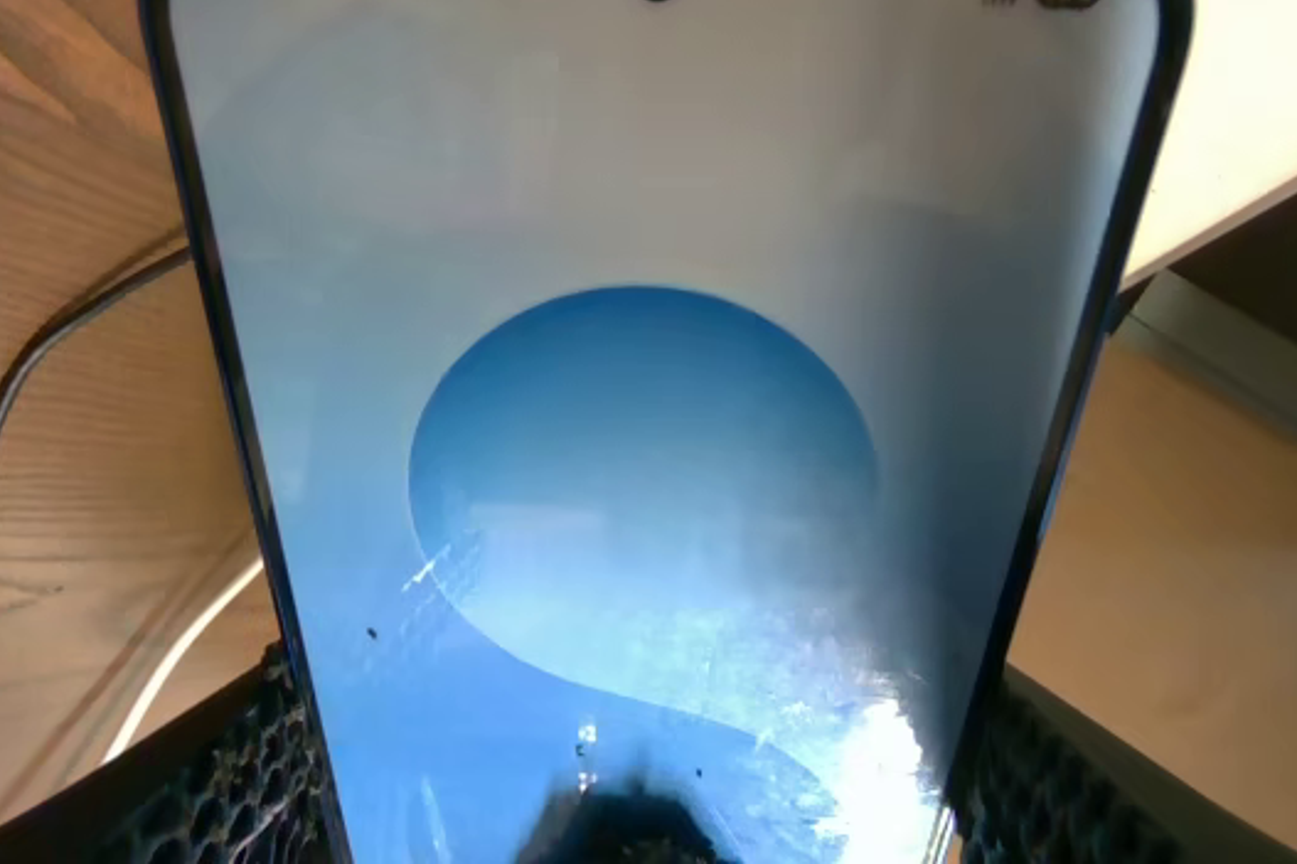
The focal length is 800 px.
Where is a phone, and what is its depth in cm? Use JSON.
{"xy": [663, 240], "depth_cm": 6.9}
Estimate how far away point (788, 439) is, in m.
0.076
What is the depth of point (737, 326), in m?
0.072
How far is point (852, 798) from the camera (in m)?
0.091
